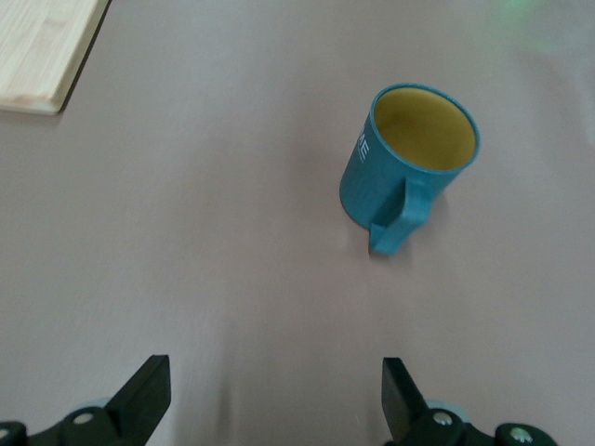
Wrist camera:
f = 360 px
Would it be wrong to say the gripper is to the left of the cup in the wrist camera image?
No
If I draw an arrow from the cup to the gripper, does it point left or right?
Left
